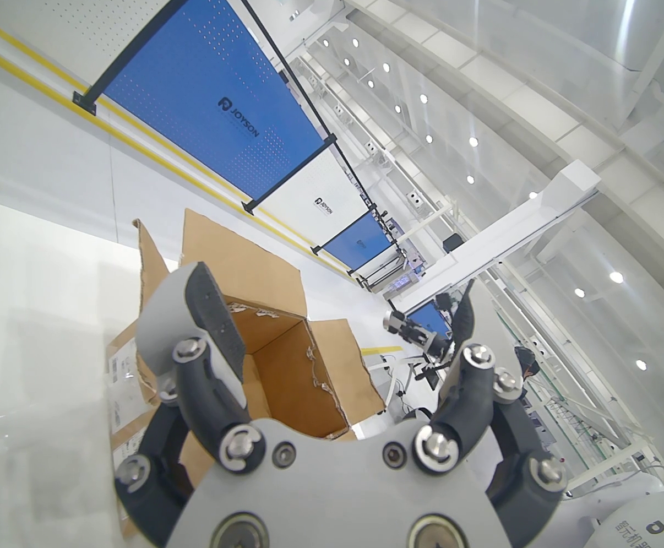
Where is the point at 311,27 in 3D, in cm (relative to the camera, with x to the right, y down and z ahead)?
(-66.6, -782.6, 789.0)

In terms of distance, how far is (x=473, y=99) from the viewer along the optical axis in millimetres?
6986

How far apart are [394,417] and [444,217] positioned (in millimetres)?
6476

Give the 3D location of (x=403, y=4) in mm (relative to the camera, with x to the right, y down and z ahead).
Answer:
(2211, -8429, 7533)

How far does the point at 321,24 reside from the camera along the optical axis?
26.009 feet

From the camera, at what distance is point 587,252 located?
6059 mm

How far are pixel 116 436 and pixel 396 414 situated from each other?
305.7 cm

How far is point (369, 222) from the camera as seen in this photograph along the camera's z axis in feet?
12.92

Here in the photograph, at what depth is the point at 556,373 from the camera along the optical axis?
6.57 metres

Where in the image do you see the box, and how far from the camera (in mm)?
(279, 354), 591 mm

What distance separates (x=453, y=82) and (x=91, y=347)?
9.65m

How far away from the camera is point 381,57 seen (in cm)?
792.2

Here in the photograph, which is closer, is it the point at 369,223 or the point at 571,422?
the point at 369,223

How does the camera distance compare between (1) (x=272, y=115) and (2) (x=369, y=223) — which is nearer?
(1) (x=272, y=115)

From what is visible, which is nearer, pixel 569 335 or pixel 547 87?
pixel 547 87

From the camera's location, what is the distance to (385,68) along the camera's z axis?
312.24 inches

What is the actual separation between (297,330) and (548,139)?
774.8 centimetres

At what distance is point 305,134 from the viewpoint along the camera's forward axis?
7.713 feet
